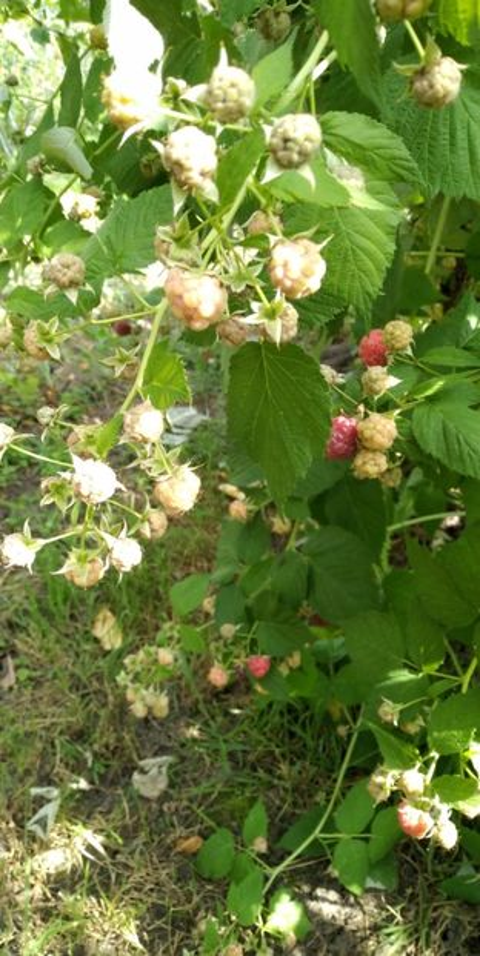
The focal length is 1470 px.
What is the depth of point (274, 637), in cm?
88.0
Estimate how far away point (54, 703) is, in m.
1.095
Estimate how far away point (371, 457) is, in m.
0.624
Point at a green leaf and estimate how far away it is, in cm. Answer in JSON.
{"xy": [277, 411], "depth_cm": 58.0}
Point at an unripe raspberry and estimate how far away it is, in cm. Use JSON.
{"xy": [191, 157], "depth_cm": 45.0}
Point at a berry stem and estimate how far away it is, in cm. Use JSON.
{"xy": [326, 812], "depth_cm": 90.4}
